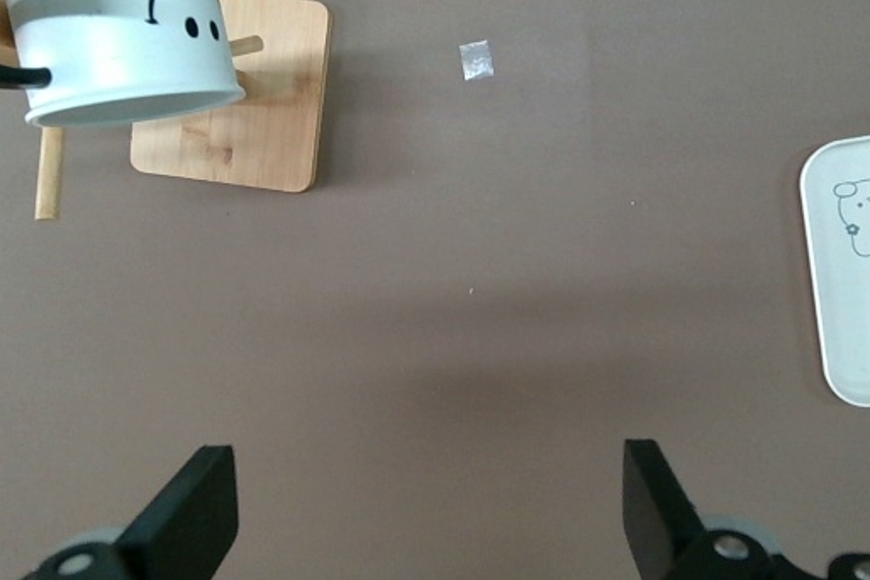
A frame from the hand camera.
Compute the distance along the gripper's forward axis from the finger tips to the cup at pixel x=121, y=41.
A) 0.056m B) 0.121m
B)
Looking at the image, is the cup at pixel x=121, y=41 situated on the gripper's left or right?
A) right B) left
B)
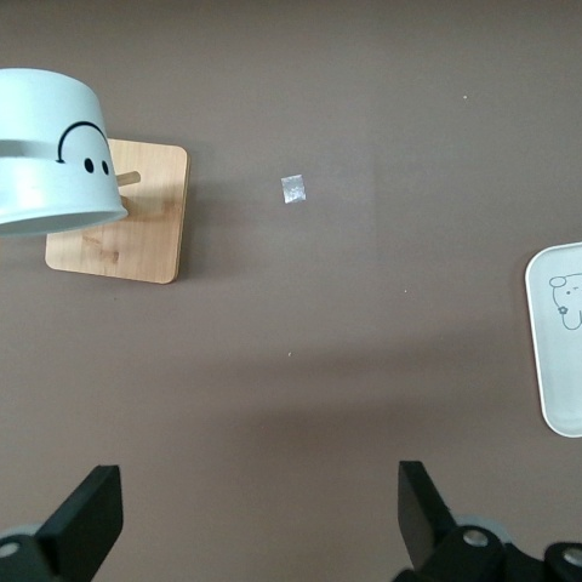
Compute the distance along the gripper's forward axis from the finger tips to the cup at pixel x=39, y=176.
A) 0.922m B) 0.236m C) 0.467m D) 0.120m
D)
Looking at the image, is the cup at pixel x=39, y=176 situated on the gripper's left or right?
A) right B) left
B)
